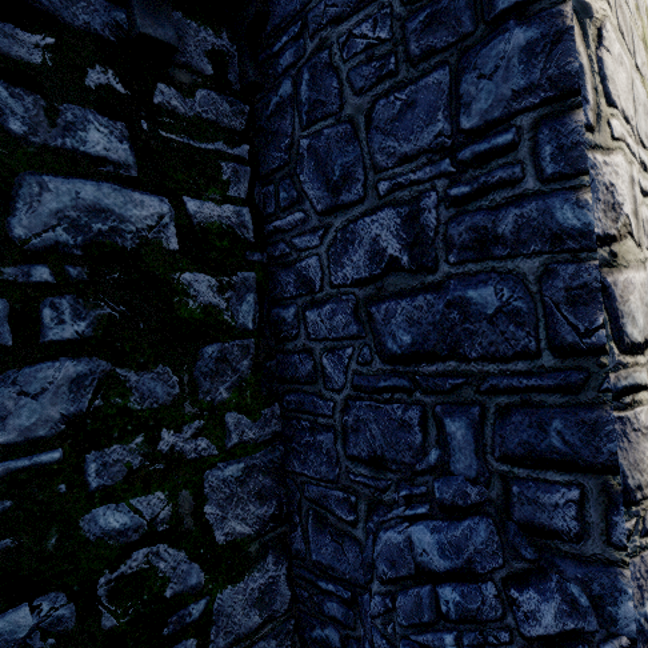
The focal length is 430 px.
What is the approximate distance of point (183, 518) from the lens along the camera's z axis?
355cm

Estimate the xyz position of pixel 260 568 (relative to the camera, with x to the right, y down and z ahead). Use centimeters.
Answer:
(-56, 223, 398)

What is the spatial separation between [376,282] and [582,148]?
5.20 feet

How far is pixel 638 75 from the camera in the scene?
9.88 ft

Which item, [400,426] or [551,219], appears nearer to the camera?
[551,219]

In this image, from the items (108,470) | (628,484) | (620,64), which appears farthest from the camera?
(108,470)

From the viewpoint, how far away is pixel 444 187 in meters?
2.79

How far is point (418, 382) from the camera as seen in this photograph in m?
3.03

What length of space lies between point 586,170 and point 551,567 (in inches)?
90.3

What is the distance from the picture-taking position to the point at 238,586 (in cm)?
382

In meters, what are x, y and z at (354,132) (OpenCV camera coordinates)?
(0.25, -1.52, 3.36)

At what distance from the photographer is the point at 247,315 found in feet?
13.4

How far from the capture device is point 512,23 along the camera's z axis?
94.5 inches

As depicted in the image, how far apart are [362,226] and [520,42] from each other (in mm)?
1552

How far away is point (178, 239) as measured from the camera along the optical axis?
369 centimetres

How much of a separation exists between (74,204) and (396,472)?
10.00 feet

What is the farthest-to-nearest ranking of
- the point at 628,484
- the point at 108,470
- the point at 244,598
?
the point at 244,598
the point at 108,470
the point at 628,484

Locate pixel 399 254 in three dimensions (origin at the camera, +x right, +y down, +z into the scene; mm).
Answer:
(564, -516, 3092)

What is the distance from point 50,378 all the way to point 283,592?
2836mm

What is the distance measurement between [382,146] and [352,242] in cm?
75

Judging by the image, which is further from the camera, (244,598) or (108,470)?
(244,598)

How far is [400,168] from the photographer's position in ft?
9.99

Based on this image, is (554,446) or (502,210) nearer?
(554,446)
